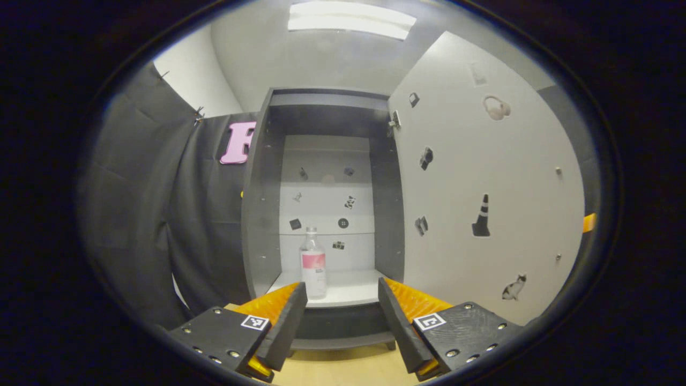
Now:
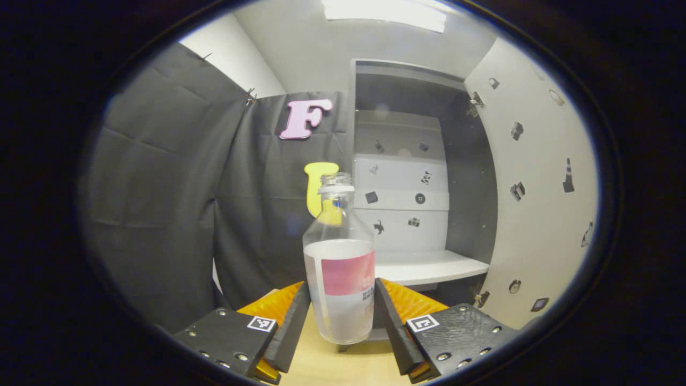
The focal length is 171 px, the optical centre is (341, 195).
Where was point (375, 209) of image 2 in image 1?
[300, 235]
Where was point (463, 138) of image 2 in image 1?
[385, 161]
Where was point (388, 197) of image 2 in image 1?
[311, 223]
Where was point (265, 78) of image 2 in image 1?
[219, 94]
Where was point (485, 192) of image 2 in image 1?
[400, 220]
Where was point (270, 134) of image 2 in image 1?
[212, 159]
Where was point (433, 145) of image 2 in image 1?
[360, 168]
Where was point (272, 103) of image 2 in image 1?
[216, 125]
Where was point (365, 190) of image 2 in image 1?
[289, 217]
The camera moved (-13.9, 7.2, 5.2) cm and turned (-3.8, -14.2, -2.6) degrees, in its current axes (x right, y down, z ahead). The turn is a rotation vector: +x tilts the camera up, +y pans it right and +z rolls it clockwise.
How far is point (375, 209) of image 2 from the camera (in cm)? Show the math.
In image 1: (300, 235)
Lens distortion: too large to triangulate
Depth by eye ≈ 63.4 cm
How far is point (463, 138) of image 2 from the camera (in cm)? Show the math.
In image 1: (385, 161)
Lens distortion: too large to triangulate
Depth by eye ≈ 46.8 cm
